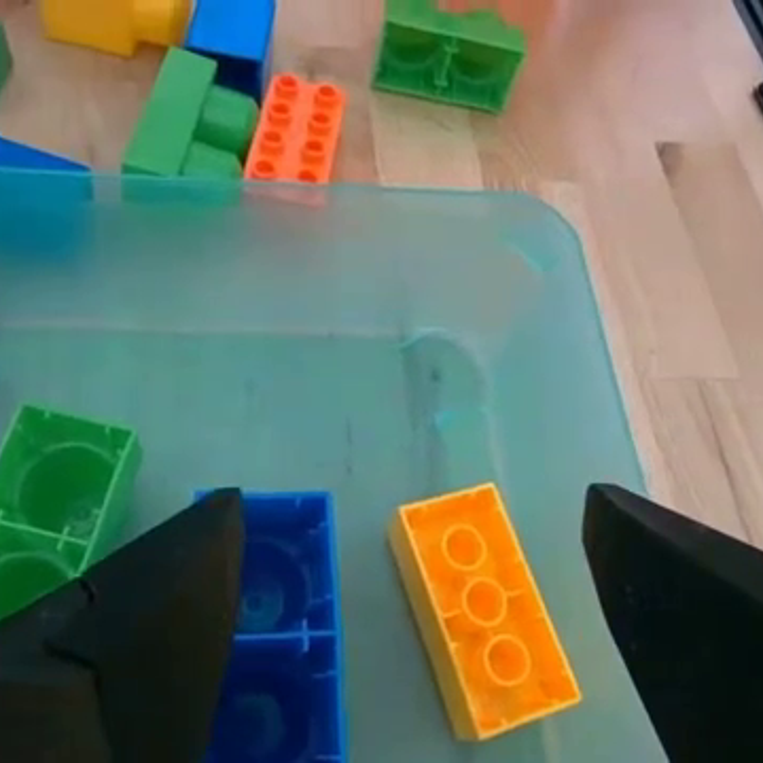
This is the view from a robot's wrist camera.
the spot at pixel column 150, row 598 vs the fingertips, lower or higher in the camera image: lower
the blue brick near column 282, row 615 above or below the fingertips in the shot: below
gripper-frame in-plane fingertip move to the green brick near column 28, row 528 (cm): left 8.8, down 3.4
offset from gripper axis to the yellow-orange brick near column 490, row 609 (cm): right 3.0, down 6.8
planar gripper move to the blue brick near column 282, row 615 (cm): left 2.5, down 4.9
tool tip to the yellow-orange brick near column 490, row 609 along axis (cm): 6.3
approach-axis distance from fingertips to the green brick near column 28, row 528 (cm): 4.9
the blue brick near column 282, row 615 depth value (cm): 16.1
